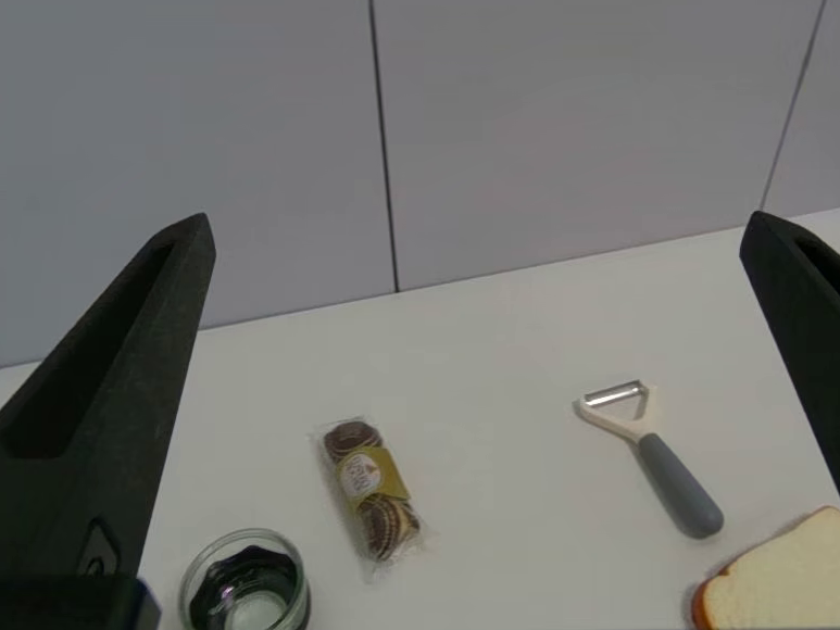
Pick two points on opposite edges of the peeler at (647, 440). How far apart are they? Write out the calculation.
Physical size ≈ 14.2 cm
Edges: (603, 390), (722, 524)
Size in the image = sqrt((722 - 603)^2 + (524 - 390)^2) = 179 px
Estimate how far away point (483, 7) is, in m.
0.549
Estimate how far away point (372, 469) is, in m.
0.505
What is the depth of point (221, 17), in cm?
50.7
